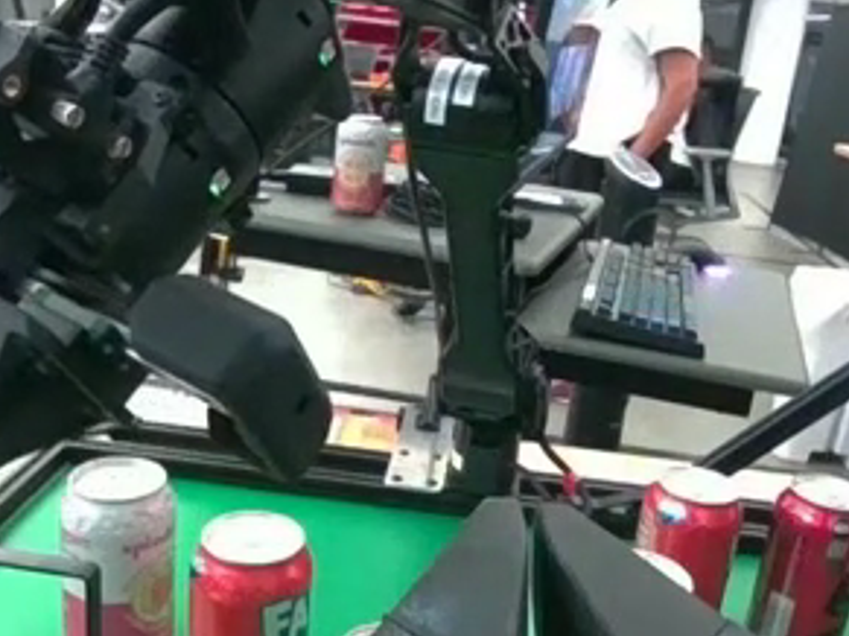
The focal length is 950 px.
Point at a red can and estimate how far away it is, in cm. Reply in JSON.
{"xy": [249, 573], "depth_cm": 48.1}
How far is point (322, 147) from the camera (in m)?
1.395
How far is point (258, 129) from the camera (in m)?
0.292
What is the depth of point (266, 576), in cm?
48.3
